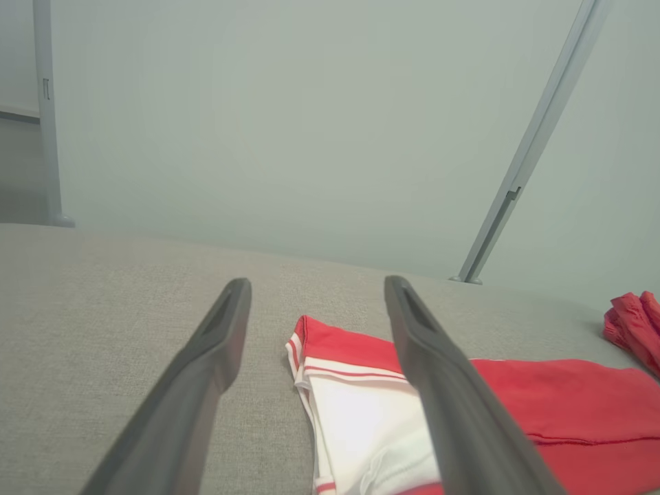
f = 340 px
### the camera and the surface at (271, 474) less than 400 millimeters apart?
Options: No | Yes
Yes

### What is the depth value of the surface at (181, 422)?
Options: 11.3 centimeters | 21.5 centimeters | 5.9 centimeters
5.9 centimeters

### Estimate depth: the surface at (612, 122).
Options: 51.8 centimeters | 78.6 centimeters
78.6 centimeters

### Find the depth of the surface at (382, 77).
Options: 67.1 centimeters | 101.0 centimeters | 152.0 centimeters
67.1 centimeters

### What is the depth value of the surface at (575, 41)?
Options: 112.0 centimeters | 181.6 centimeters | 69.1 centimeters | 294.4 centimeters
69.1 centimeters

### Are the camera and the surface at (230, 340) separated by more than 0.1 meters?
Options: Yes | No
No

